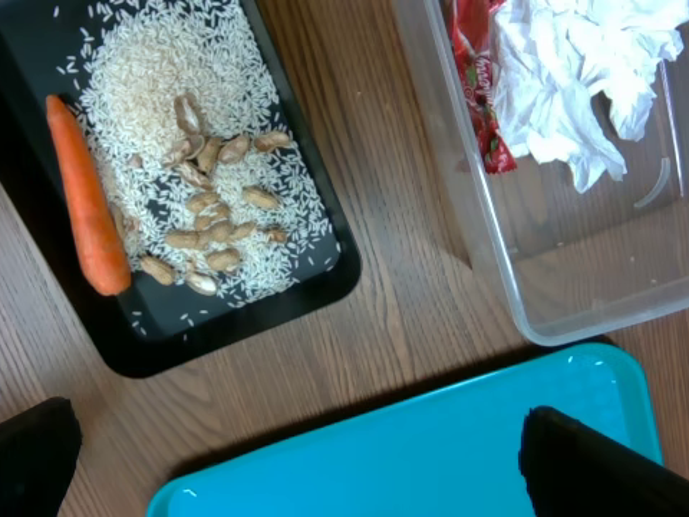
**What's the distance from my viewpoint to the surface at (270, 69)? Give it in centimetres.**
I'd say 30.1 centimetres.

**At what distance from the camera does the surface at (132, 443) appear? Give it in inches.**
About 14.2 inches.

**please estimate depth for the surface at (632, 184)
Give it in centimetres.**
Approximately 35.6 centimetres.

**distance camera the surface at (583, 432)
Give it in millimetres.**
83 millimetres.

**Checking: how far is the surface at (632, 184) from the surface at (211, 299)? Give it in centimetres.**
It's about 31.8 centimetres.

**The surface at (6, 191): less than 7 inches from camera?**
No

